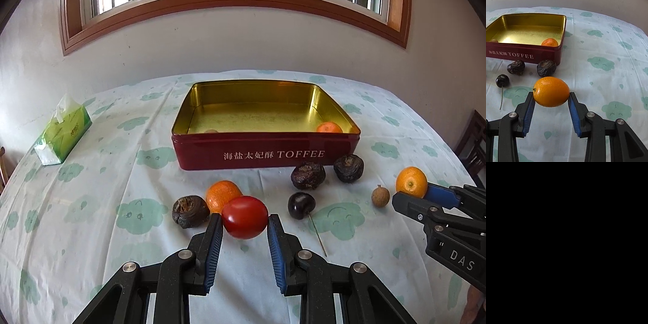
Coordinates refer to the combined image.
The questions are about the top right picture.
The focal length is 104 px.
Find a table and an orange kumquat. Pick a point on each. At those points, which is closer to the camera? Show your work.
Table: at (628, 62), depth ≈ 23.9 cm
Orange kumquat: at (551, 94), depth ≈ 10.1 cm
Comparison: 10.1 < 23.9
Answer: orange kumquat
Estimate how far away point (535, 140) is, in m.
0.130
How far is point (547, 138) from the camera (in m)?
0.133
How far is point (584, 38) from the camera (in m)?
0.300
